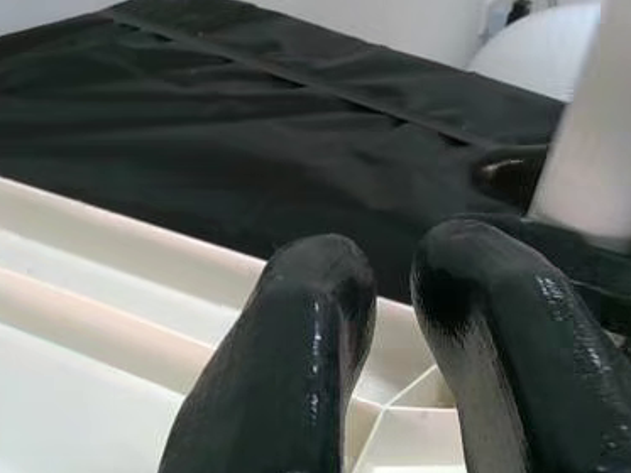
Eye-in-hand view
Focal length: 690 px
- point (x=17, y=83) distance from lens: 0.50 metres
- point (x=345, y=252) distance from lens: 0.09 metres
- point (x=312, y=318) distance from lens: 0.07 metres
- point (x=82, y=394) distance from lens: 0.28 metres
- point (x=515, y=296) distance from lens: 0.07 metres
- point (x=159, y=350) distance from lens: 0.29 metres
